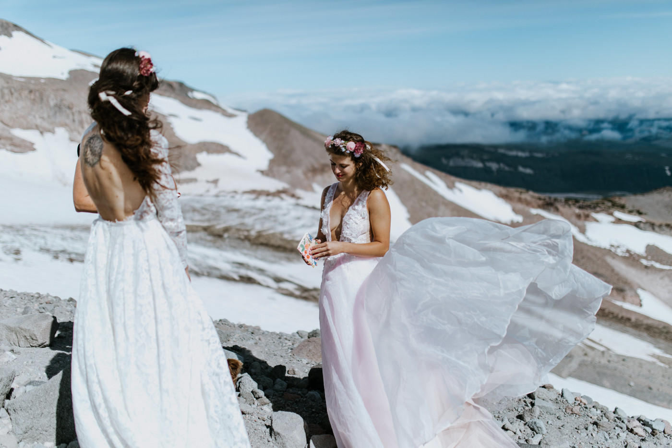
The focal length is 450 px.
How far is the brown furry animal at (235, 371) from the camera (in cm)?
418.0
